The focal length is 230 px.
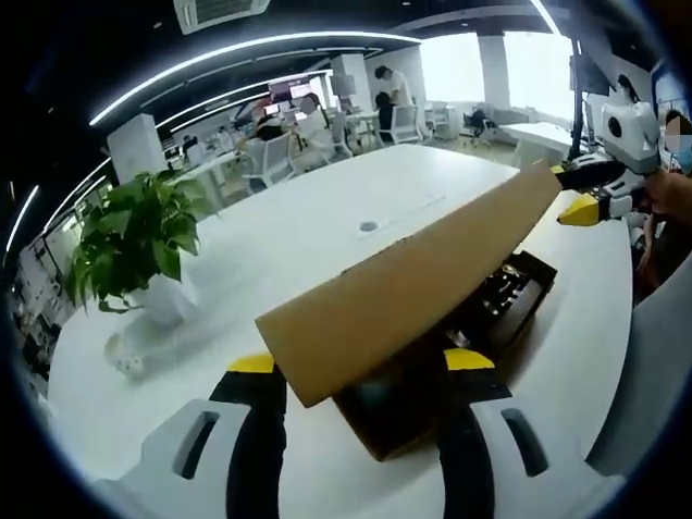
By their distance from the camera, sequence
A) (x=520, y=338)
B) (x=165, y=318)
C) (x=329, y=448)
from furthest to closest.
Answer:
1. (x=165, y=318)
2. (x=520, y=338)
3. (x=329, y=448)

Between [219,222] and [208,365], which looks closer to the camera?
[208,365]

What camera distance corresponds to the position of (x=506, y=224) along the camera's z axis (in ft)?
0.416

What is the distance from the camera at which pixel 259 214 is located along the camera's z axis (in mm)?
711

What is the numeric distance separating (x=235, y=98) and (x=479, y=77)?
6.090m

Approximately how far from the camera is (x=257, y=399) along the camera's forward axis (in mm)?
66

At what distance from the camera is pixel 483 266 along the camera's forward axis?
0.108 meters

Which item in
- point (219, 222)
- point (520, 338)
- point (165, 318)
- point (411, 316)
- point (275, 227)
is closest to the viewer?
point (411, 316)

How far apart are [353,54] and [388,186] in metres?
6.863

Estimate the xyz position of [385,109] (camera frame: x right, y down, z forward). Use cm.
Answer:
(51.9, -202.2, 261.2)

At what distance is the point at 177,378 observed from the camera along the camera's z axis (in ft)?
0.925

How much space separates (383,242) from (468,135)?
463.5 cm

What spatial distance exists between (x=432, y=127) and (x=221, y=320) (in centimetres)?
486.6

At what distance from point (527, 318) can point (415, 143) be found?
10.856ft

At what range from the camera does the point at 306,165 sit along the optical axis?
253.0 cm

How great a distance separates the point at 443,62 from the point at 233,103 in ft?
17.971

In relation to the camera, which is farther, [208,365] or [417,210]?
[417,210]

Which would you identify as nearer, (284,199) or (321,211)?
(321,211)

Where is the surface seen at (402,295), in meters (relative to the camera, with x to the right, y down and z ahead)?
(0.025, 0.016, 0.099)

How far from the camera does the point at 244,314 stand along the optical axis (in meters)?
0.381

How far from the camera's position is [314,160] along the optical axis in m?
2.543

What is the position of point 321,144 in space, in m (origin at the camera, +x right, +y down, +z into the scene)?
(-0.308, -1.394, 2.550)

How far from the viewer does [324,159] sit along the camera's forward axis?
257.3 centimetres
